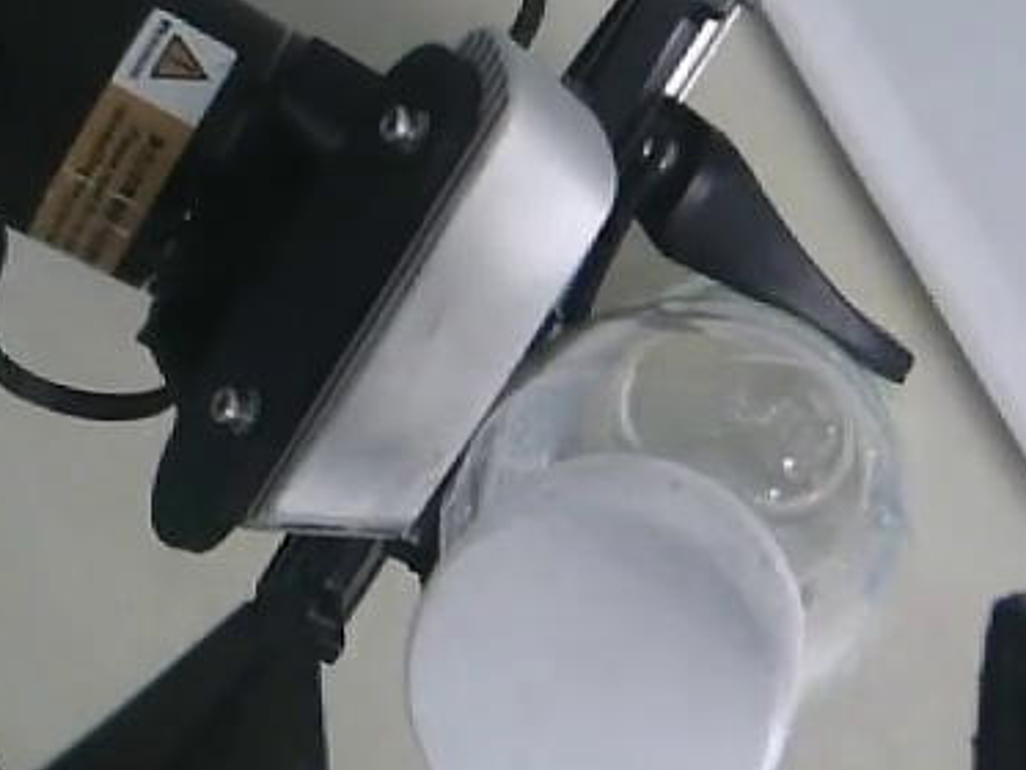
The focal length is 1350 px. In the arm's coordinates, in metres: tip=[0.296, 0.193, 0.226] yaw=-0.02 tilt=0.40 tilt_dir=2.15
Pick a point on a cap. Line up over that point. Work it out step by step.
Cap: pixel (601, 664)
Going straight down, the gripper lands at: (682, 665)
Offset right in the image ≈ -0.008 m
Offset up in the image ≈ -0.001 m
Image right, in the arm's axes = (cos(yaw), sin(yaw)) = (cos(-0.02), sin(-0.02)) = (1.000, -0.020)
Image up, in the arm's axes = (-sin(yaw), cos(yaw)) = (0.020, 1.000)
Move = offset right × image right + offset up × image up = -0.008 × (1.000, -0.020) + (-0.001) × (0.020, 1.000) = (-0.008, -0.001) m
Goal = tip + move = (0.296, 0.193) + (-0.008, -0.001) = (0.288, 0.192) m
Distance to move = √((-0.008)² + (-0.001)²) = 0.008 m
Already lined up (within 0.02 m)? 0.008 < 0.02, so yes
